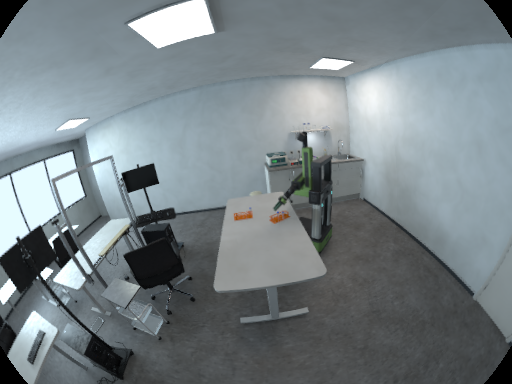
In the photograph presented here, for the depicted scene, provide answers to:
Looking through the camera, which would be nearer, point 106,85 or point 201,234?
point 106,85

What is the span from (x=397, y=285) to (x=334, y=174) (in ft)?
7.670

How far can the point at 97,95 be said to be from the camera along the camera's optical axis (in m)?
1.583

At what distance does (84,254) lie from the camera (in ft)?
3.692

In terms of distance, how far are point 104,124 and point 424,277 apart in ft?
21.394

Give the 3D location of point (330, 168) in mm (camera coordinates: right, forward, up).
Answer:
(923, 2086, 291)

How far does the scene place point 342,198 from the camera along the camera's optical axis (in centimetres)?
355.3

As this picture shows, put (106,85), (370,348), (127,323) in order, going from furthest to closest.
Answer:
(106,85), (127,323), (370,348)

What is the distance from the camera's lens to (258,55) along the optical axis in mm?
1925

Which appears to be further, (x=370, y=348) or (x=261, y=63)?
(x=261, y=63)

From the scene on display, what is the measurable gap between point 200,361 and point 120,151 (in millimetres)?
4284

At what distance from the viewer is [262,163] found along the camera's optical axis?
3.695 meters

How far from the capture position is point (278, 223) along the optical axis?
178.1 cm

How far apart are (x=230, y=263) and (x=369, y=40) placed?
2727 millimetres

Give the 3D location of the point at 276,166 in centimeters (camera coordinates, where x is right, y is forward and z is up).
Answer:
(37.1, 321.6, 46.1)

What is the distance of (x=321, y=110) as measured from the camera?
3.357 m

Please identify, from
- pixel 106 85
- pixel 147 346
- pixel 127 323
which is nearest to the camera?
pixel 147 346

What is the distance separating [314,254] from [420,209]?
2042 mm

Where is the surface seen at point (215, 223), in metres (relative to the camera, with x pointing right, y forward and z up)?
(-0.795, 3.432, -0.618)

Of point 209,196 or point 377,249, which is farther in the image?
point 209,196

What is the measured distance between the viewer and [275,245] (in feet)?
4.801

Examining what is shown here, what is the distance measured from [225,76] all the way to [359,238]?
351.3 cm

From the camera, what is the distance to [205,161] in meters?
3.589
